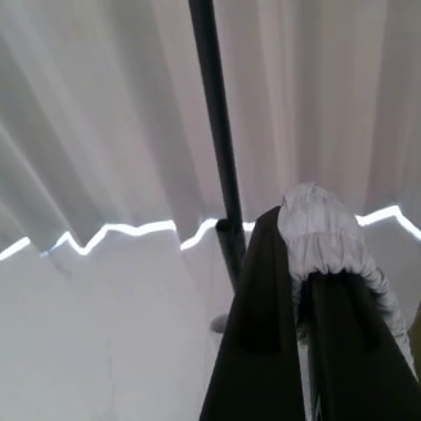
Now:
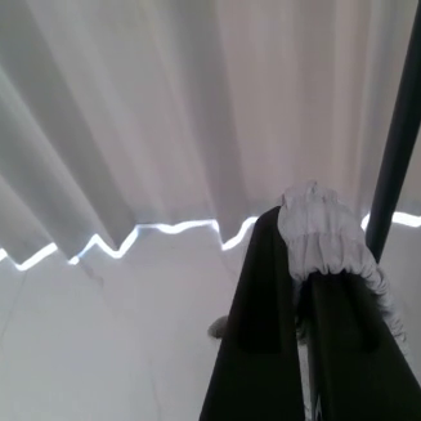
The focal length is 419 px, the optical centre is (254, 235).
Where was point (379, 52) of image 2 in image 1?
[304, 63]
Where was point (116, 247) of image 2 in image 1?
[83, 245]
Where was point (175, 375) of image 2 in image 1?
[129, 358]
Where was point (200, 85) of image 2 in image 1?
[150, 93]
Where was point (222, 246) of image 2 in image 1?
[180, 246]
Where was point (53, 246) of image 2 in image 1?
[27, 240]
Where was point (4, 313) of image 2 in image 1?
out of view
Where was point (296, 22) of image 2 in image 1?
[229, 38]
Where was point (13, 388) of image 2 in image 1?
out of view
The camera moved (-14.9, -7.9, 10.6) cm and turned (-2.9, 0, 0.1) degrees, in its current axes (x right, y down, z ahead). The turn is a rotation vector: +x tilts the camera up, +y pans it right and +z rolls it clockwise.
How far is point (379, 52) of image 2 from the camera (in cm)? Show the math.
In image 1: (304, 63)
Lens distortion: small
Corrected for the turn = (304, 63) rotated by (2.9, 0, -0.1) degrees = (305, 38)
Disparity in x = 305 - 379 = -74 px
Pixels from centre = 305 - 254 = 51 px
Depth = (focal length × move right - pixels from centre × move ahead) / disparity = (419 × (-14.9) - 51 × 10.6) / (-74) = (-6243.1 - 540.6) / (-74) = -6783.7 / (-74) = 91.7 cm
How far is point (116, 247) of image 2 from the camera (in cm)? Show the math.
In image 1: (83, 245)
Lens distortion: small
Corrected for the turn = (83, 245) rotated by (2.9, 0, -0.1) degrees = (83, 224)
Disparity in x = 83 - 116 = -33 px
Pixels from centre = 83 - 254 = -171 px
Depth = (focal length × move right - pixels from centre × move ahead) / disparity = (419 × (-14.9) - (-171) × 10.6) / (-33) = (-6243.1 - (-1812.6)) / (-33) = -4430.5 / (-33) = 134.3 cm
